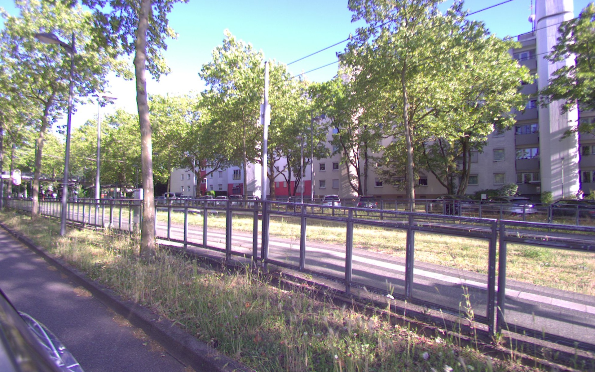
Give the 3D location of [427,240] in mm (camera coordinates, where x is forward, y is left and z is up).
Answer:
(9416, -4097, -1630)

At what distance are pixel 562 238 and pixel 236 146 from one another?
29673 mm

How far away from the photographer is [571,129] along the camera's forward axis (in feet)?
96.7

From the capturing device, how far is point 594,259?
6353 millimetres

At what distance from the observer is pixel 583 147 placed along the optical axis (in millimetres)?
32639

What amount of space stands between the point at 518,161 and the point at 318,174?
2682 centimetres

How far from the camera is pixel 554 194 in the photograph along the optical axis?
30076mm

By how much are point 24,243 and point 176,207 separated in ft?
20.3

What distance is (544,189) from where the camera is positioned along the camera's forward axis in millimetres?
30821

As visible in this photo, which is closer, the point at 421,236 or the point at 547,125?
the point at 421,236

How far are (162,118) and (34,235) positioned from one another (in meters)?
23.4

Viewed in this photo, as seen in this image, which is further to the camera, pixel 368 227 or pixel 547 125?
pixel 547 125

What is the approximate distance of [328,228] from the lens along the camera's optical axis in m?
13.1

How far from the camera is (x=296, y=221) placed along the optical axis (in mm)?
15483

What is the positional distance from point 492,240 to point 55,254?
11500 mm

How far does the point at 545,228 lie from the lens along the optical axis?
437 inches

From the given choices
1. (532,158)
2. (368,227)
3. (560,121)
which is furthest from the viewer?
(532,158)

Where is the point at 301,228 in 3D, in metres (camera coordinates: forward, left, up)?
(13.14, -0.35, -1.77)

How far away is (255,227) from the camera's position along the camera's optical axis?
43.5 ft

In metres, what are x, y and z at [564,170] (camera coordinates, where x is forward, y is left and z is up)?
(29.60, -26.00, 1.37)

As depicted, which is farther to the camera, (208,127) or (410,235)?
(208,127)

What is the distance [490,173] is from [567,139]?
817 cm

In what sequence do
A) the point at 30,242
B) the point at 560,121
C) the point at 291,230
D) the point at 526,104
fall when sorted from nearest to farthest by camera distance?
the point at 30,242, the point at 291,230, the point at 526,104, the point at 560,121
